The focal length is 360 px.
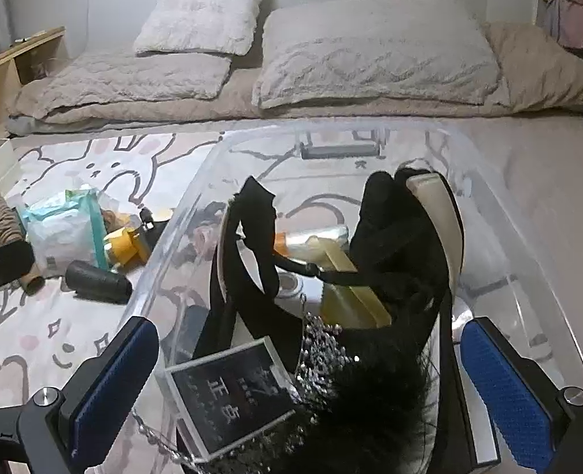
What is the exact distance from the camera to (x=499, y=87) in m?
0.78

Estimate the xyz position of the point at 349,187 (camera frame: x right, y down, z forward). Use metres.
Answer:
(0.103, -0.089, 0.627)

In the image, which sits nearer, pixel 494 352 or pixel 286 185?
pixel 494 352

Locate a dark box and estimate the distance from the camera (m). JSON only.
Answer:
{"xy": [228, 392], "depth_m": 0.204}

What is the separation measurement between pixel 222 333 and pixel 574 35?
4.229ft

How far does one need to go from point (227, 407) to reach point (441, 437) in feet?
0.41

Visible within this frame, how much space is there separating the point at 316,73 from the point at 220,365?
2.674 ft

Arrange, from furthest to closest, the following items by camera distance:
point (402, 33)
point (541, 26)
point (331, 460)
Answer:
point (541, 26)
point (402, 33)
point (331, 460)

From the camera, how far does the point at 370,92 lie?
0.84 m

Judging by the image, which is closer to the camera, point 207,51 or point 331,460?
point 331,460

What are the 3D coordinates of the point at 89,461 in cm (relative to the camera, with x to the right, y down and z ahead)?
(-4.8, 5.3, 6.1)

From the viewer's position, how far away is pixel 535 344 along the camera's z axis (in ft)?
1.11

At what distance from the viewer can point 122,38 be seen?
117.6 cm

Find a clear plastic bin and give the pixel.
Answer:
[524,238]

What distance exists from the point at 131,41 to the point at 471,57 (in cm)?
125.0

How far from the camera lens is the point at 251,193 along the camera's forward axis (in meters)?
0.25

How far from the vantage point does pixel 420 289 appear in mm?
285

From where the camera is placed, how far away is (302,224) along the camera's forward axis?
564 mm

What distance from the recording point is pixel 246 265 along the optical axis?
0.29m
